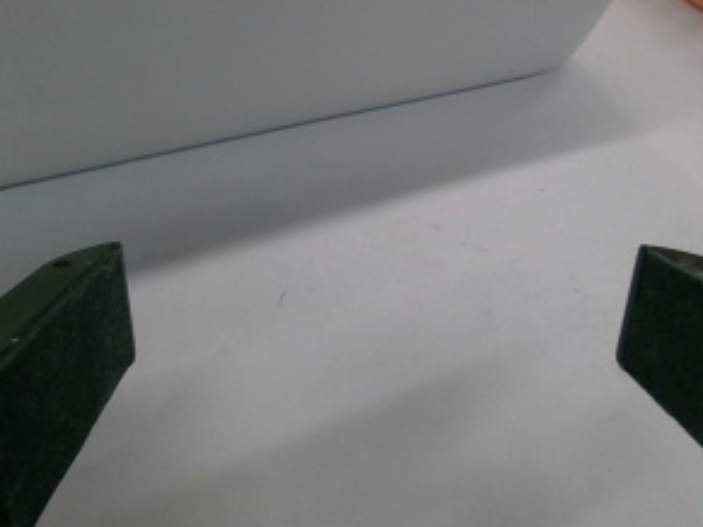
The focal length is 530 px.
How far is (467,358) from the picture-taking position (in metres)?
0.13

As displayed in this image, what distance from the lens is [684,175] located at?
0.605ft

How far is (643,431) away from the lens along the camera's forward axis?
0.12m

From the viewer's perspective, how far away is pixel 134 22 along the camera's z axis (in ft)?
0.35

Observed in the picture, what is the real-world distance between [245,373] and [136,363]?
2.3 centimetres

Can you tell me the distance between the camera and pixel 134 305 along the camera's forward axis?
0.388 ft

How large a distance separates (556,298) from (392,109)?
0.260 feet

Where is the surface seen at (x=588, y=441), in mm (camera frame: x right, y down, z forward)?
(53, 40, 122)

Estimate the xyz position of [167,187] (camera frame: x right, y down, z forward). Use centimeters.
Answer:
(-5.0, -2.1, 13.9)

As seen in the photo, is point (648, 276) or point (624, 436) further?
point (624, 436)

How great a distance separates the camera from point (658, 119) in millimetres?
204

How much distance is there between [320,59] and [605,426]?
0.12 metres

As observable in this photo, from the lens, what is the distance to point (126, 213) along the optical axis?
0.13 meters

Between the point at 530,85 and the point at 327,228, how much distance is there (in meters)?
0.11

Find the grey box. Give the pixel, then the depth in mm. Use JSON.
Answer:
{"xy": [172, 64], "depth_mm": 120}

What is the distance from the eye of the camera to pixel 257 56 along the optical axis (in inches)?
5.09

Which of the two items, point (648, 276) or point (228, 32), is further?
point (228, 32)

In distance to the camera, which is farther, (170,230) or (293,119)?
(293,119)
